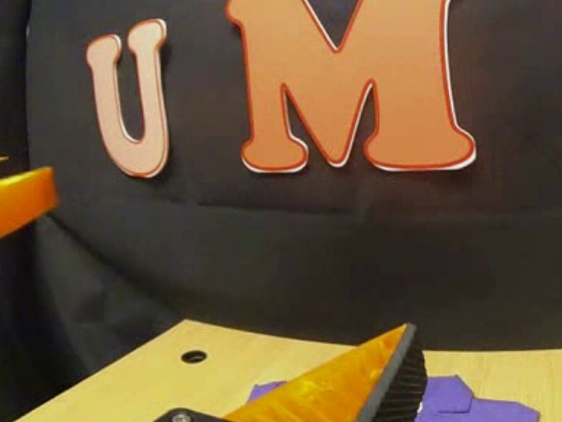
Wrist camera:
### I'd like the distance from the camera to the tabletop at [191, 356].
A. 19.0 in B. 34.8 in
B

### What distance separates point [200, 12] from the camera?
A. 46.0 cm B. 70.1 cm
B

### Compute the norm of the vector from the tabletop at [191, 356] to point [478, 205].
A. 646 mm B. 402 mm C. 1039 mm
A

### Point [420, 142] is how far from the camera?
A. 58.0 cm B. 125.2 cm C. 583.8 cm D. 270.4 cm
A

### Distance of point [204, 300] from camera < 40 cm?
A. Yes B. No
B

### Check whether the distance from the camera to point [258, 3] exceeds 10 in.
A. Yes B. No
A

